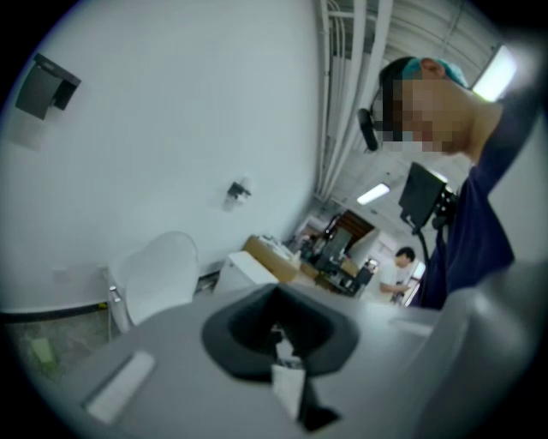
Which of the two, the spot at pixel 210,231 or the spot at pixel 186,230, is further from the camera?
the spot at pixel 210,231
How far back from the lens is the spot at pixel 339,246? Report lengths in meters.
3.73 m
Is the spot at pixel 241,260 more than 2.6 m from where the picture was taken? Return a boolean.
false
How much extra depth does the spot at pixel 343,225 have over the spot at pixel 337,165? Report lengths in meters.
2.16 m
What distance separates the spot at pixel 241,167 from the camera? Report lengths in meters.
0.87 m
